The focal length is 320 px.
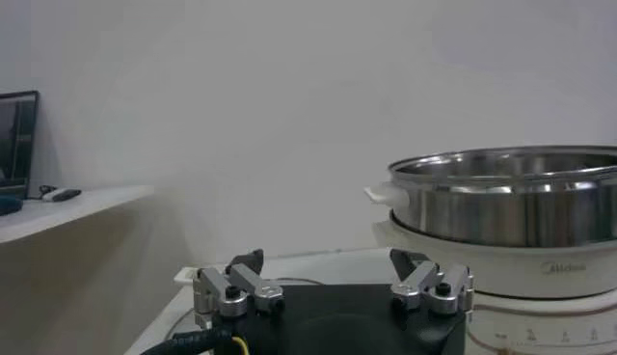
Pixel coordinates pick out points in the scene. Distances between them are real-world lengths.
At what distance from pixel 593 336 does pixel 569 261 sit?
79 mm

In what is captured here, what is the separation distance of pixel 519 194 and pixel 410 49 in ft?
1.54

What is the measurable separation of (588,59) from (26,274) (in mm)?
1367

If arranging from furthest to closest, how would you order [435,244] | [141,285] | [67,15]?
[141,285]
[67,15]
[435,244]

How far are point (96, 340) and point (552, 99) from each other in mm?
1216

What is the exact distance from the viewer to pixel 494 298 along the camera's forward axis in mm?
325

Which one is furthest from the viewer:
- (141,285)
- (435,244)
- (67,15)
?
(141,285)

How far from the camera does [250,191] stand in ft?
2.37

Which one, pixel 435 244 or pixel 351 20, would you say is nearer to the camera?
pixel 435 244

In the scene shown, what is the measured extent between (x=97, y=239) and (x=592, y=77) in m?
1.17

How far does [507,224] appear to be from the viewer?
12.02 inches

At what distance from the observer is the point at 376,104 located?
0.69 metres

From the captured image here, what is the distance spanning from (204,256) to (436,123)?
0.61m

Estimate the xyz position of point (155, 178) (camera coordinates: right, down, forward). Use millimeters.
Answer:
(-354, -4, 716)

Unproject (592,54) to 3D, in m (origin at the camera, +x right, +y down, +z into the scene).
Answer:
(0.597, -0.267, 0.667)

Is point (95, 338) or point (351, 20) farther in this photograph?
point (95, 338)

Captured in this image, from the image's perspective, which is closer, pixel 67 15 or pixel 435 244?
pixel 435 244

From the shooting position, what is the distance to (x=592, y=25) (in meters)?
0.66

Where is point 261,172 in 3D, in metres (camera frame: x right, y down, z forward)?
(-0.112, -0.019, 0.715)

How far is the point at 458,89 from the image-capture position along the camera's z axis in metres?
0.68

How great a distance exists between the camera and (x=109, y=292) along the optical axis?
765 mm

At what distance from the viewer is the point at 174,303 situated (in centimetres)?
58.6

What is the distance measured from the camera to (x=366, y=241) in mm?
746
